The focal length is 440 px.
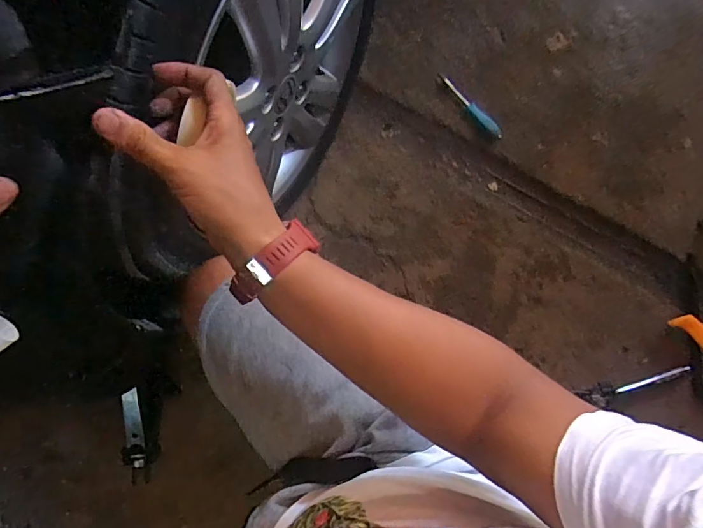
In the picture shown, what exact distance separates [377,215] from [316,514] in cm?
58.6

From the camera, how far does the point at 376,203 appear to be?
34.89 inches

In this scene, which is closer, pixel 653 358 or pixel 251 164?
pixel 251 164

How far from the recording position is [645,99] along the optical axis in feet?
3.15

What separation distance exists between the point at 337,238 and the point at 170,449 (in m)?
0.49

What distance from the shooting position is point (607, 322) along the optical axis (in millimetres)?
832

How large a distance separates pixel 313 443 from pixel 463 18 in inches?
35.11

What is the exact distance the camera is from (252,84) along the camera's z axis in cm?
52.6

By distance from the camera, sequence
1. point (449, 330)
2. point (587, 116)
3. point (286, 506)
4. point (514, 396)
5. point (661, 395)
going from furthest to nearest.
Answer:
point (587, 116), point (661, 395), point (286, 506), point (449, 330), point (514, 396)

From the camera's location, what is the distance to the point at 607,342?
827 millimetres

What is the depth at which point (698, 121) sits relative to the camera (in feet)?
3.36

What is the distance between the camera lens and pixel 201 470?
80.0 cm

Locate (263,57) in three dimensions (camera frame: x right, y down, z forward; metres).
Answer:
(-0.102, -0.239, 0.514)

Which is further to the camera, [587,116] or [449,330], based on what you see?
[587,116]

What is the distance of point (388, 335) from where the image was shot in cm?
32.1

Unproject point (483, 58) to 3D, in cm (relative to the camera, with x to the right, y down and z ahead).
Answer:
(27.9, -43.2, 93.2)

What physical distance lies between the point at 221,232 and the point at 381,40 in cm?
81.1

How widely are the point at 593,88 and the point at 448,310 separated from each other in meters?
0.54

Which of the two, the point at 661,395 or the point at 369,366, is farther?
the point at 661,395

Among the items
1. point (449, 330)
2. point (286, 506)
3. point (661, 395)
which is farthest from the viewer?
point (661, 395)

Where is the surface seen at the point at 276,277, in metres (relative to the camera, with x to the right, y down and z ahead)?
(-0.055, 0.010, 0.325)

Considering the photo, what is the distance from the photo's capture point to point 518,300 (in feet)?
2.78

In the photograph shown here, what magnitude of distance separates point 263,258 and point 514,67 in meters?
0.84
